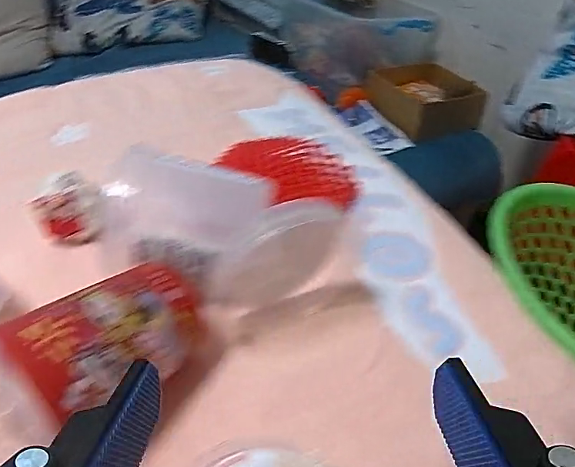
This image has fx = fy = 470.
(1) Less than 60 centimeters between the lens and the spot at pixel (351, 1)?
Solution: no
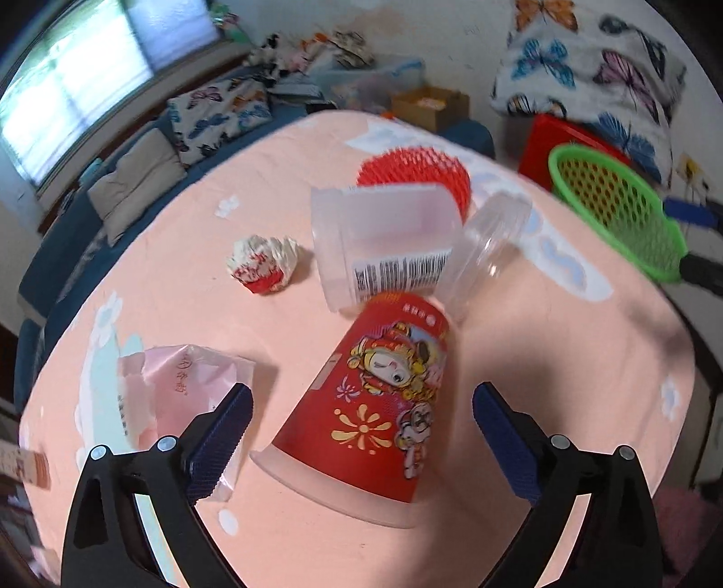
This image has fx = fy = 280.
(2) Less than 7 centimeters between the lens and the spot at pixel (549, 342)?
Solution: no
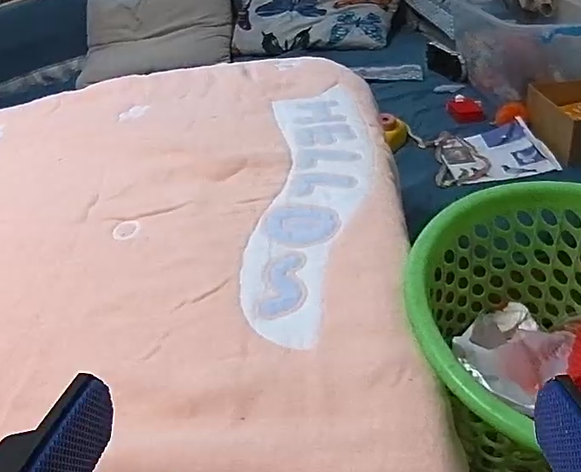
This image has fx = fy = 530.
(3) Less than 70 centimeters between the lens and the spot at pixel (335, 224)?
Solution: yes
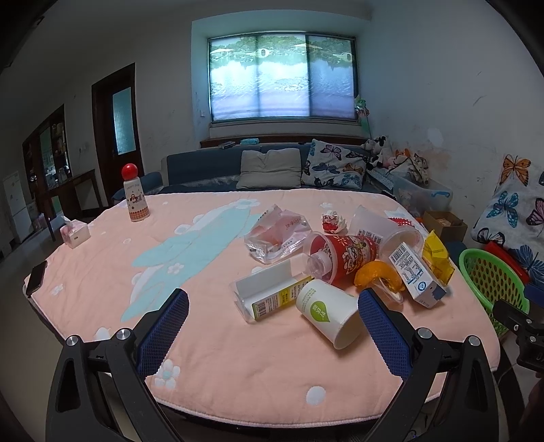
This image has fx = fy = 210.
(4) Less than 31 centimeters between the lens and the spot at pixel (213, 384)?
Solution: yes
